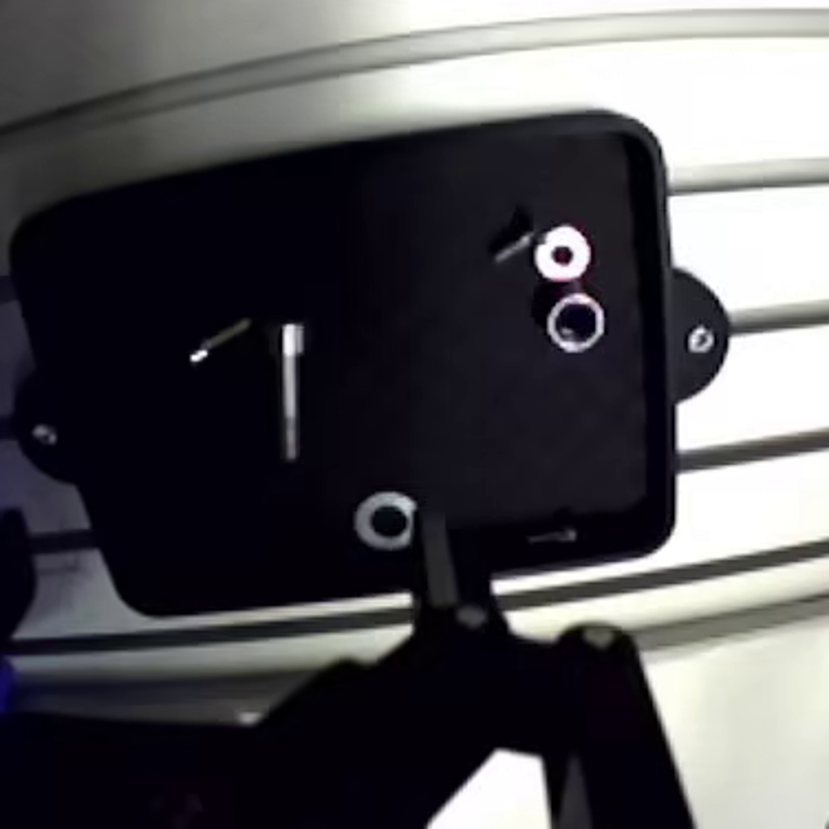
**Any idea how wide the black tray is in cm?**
20.0 cm

